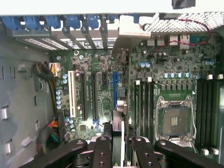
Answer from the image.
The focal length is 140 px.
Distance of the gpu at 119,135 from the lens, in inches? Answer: 4.9 inches
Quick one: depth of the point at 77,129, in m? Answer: 0.271 meters
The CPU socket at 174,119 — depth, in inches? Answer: 10.8 inches
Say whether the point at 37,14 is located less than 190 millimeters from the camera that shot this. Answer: yes
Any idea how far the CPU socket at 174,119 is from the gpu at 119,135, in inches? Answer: 7.6 inches
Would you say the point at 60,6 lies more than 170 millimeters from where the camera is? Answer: no
